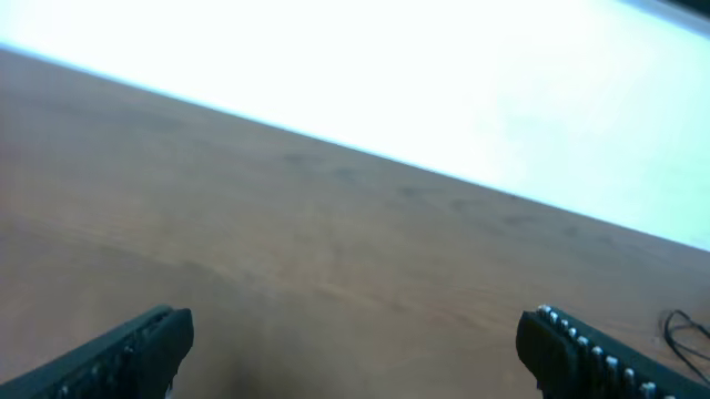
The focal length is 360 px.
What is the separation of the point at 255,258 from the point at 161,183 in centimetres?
16.7

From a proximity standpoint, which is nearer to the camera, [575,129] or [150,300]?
[150,300]

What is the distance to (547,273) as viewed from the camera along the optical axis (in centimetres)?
54.3

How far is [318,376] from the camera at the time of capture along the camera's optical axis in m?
0.310

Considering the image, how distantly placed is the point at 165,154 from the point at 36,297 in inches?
9.80

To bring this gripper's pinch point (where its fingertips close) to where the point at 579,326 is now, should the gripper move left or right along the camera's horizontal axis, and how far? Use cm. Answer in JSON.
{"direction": "right", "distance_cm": 5.0}

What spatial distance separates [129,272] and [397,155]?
18.99 inches

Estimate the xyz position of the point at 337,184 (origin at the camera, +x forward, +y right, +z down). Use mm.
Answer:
(563, -31, -25)

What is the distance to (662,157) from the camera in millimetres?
688

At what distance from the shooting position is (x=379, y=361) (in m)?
0.339

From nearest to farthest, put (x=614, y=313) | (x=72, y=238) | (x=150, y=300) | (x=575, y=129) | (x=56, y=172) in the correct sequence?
1. (x=150, y=300)
2. (x=72, y=238)
3. (x=56, y=172)
4. (x=614, y=313)
5. (x=575, y=129)

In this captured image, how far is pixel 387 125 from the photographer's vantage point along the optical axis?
2.150 ft

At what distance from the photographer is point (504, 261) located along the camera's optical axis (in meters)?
0.534

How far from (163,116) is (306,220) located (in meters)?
0.306

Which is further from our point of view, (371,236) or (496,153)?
(496,153)

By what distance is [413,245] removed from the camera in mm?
497

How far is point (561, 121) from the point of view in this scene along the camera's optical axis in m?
0.648

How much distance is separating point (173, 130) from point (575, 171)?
28.65 inches

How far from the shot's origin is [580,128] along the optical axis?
2.149ft

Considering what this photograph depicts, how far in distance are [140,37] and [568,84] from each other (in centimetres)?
71.6

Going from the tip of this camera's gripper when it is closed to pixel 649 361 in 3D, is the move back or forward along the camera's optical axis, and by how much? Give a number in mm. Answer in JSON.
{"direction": "back", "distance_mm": 30}

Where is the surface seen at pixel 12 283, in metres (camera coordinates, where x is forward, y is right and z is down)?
(0.294, -0.284, 0.068)

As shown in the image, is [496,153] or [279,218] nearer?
[279,218]

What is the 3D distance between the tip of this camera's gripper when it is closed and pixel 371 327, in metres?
0.289

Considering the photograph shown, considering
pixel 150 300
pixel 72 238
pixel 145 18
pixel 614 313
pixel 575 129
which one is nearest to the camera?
pixel 150 300

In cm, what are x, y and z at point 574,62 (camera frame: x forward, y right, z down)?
(59.2, 35.9, -22.9)

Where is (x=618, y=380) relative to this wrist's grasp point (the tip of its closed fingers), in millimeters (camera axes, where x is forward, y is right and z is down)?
(-29, 49, 0)
